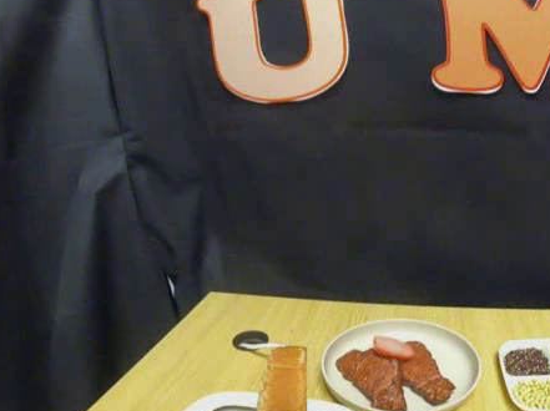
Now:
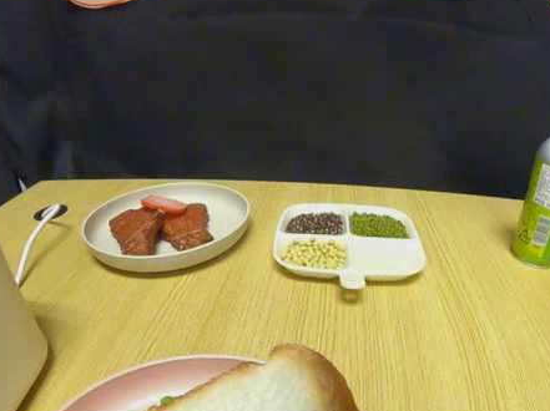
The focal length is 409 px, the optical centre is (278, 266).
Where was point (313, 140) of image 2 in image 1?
[489, 257]
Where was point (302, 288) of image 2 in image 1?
out of view
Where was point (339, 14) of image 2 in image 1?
[521, 136]
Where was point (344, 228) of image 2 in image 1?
out of view
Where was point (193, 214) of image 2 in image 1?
[421, 357]
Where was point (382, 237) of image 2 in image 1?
out of view
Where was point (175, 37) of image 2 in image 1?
[353, 147]
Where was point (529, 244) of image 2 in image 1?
out of view
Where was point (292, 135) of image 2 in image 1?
[470, 252]
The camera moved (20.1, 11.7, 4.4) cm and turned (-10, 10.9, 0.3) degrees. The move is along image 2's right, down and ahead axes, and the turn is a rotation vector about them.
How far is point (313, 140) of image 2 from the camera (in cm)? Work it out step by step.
In image 1: (489, 257)
Lens distortion: too large to triangulate
Estimated depth ≈ 72.5 cm
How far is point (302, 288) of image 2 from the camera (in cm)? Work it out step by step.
In image 1: out of view, so can't triangulate
Estimated depth ≈ 40.4 cm
